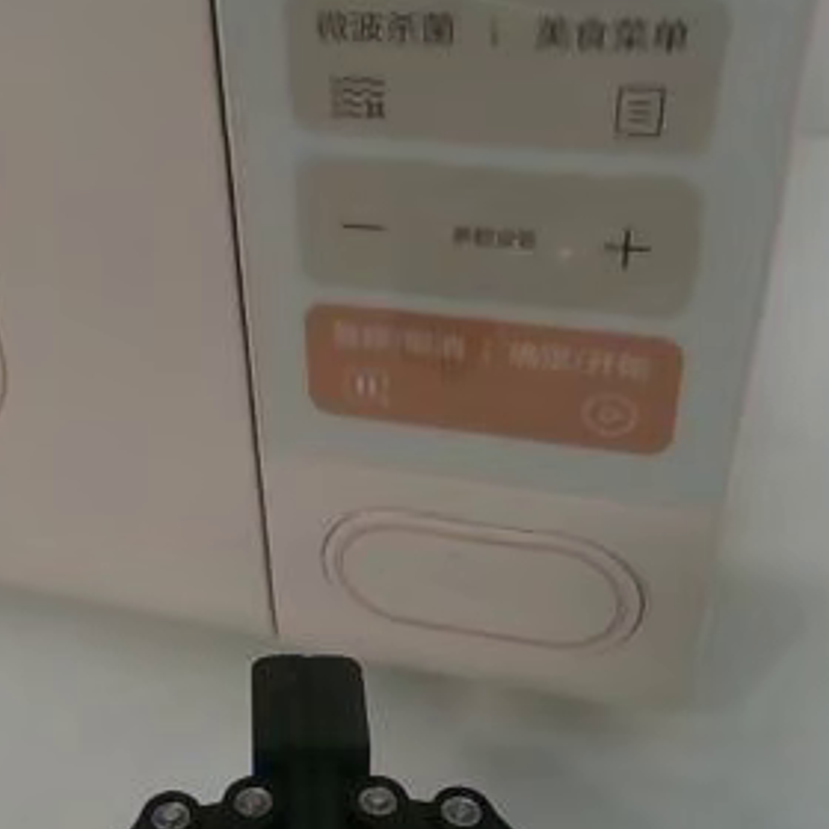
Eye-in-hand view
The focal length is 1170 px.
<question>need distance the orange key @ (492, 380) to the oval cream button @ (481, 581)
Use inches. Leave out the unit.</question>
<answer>1.8</answer>
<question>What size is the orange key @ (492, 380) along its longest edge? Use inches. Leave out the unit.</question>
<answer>2.3</answer>
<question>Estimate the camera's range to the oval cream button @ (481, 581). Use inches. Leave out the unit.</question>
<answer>8.3</answer>
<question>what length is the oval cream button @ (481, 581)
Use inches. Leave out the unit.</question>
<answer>2.2</answer>
